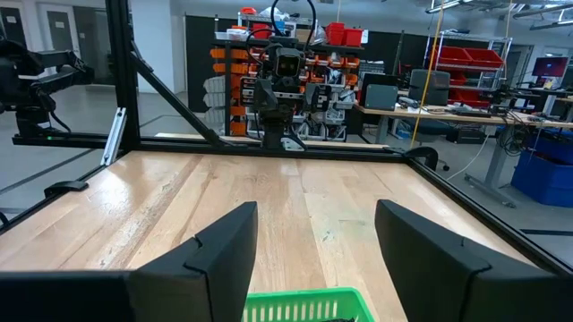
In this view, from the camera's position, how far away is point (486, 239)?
0.45 metres

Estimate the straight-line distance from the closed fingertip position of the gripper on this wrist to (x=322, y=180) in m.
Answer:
0.52

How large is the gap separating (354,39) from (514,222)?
1.99m

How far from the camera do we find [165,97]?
0.70m

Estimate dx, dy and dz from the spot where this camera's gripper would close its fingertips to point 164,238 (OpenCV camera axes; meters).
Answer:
(-0.181, 0.084, 0.285)

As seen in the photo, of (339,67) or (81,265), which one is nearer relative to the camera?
(81,265)

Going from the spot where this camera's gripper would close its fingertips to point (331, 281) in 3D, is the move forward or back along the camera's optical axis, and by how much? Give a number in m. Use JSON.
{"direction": "forward", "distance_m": 0.233}

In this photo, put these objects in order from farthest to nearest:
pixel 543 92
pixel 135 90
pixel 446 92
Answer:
pixel 543 92
pixel 446 92
pixel 135 90

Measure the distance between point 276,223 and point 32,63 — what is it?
0.69 m

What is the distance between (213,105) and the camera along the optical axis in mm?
2892

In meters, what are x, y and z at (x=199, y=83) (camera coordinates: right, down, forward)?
(-1.433, -1.278, 4.614)

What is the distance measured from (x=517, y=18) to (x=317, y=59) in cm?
455.5

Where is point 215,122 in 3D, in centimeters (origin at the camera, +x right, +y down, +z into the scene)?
(-74.9, -41.3, 294.8)

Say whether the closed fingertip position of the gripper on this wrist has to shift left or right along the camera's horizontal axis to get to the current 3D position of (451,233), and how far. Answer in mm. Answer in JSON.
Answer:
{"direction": "right", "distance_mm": 33}

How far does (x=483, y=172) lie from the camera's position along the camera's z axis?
3322 mm

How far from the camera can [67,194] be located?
0.49 metres

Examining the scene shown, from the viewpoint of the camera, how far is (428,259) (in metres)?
0.07

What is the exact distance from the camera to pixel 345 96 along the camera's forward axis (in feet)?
7.56

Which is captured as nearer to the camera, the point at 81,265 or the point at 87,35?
the point at 81,265

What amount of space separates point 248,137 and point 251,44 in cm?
188.0

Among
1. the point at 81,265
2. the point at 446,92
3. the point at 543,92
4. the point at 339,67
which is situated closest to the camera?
the point at 81,265

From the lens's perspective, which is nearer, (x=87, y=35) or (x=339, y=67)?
(x=339, y=67)

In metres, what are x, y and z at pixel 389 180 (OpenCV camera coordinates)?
(0.228, 0.038, 0.656)

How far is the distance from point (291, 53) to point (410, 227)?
0.54 metres

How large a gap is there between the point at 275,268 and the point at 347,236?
132 millimetres

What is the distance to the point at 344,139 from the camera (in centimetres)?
250.7

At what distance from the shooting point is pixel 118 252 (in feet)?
1.18
